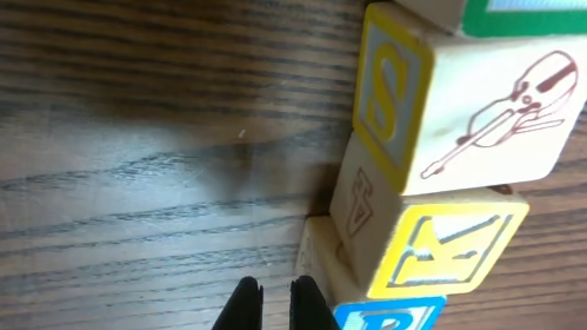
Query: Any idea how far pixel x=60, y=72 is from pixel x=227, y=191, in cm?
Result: ~4.8 cm
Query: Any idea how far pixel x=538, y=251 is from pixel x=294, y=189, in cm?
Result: ~10.5 cm
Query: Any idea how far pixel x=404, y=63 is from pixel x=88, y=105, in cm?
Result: ~6.5 cm
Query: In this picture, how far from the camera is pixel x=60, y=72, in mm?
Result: ~75 mm
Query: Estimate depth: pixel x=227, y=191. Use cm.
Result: ~10.2 cm
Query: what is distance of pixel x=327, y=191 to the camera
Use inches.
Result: ~4.3 in
